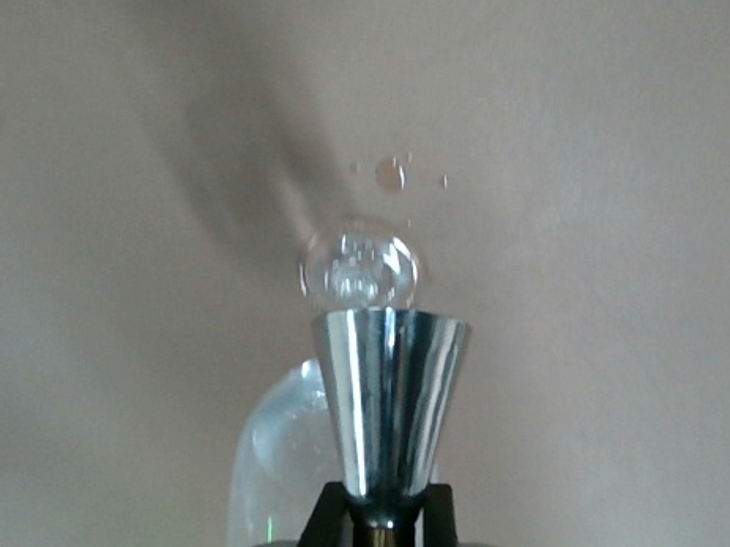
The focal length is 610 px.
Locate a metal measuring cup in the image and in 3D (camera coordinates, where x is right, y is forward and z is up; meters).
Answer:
[390,393], at (0.006, 0.139, -0.028)

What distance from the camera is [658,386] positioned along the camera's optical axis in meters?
0.384

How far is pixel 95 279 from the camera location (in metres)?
0.364

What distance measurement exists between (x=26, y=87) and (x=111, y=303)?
0.404ft

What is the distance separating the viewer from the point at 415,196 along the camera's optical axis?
0.326m

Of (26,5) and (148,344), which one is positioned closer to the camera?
(26,5)

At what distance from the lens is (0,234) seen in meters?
0.351

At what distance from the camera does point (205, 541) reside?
49.1 centimetres

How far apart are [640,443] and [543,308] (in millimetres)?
146

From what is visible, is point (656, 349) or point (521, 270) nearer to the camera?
point (521, 270)

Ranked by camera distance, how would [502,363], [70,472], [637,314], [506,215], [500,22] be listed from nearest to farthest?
[500,22]
[506,215]
[637,314]
[502,363]
[70,472]

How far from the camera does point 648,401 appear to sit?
39.2 centimetres

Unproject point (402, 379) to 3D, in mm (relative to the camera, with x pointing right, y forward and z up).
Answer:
(9, 140, -24)

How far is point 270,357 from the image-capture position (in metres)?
0.388

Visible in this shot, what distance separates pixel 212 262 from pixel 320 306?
0.216ft

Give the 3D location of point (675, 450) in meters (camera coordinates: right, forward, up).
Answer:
(0.225, 0.415, -0.128)

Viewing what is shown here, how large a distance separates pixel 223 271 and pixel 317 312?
0.192ft

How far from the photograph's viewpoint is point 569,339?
36.8 centimetres
